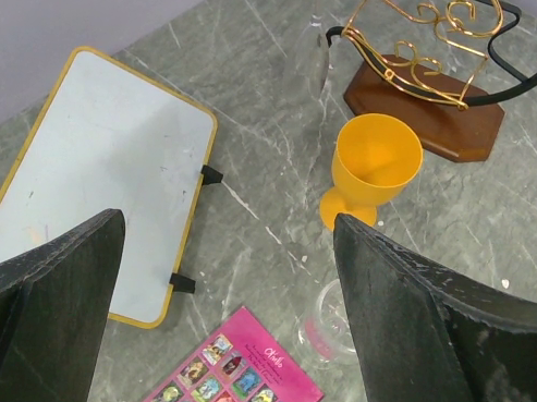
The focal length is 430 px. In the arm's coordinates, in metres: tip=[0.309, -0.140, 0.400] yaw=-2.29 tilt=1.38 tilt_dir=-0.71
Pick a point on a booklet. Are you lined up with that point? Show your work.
Booklet: at (239, 380)
Where the gripper would land if it went straight down: (249, 348)
Gap right in the image ~ -0.012 m
Gap up in the image ~ -0.033 m
Image right, in the arm's axes = (cos(yaw), sin(yaw)) = (cos(-2.29), sin(-2.29)) = (-0.659, -0.752)
Image up, in the arm's axes = (-sin(yaw), cos(yaw)) = (0.752, -0.659)
Move = gap right * image right + gap up * image up = -0.012 * (-0.659, -0.752) + (-0.033) * (0.752, -0.659) = (-0.017, 0.031) m
Target = tip + move = (0.309, -0.140) + (-0.017, 0.031) = (0.292, -0.109) m
Distance to move = sqrt((-0.017)**2 + 0.031**2) = 0.035 m
Lined up (within 0.02 m)? 0.035 >= 0.02, so no
